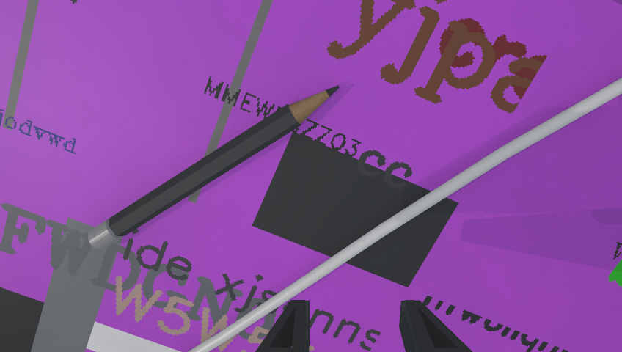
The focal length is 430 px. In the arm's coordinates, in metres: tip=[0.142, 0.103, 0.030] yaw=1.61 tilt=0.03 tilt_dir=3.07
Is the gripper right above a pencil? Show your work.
Pencil: pixel (206, 169)
Spot straight below the gripper: (342, 227)
Offset right in the picture ~ -0.048 m
Offset up in the picture ~ 0.026 m
Picture right, in the arm's axes = (cos(yaw), sin(yaw)) = (cos(1.61), sin(1.61)) = (-0.039, 0.999)
Picture up, in the arm's axes = (-sin(yaw), cos(yaw)) = (-0.999, -0.039)
Move = offset right * picture right + offset up * picture up = -0.048 * (-0.039, 0.999) + 0.026 * (-0.999, -0.039) = (-0.024, -0.049) m
Goal = tip + move = (0.142, 0.103) + (-0.024, -0.049) = (0.118, 0.054) m
Distance to move = sqrt((-0.024)**2 + (-0.049)**2) = 0.055 m
Lined up (within 0.02 m)? 0.055 >= 0.02, so no
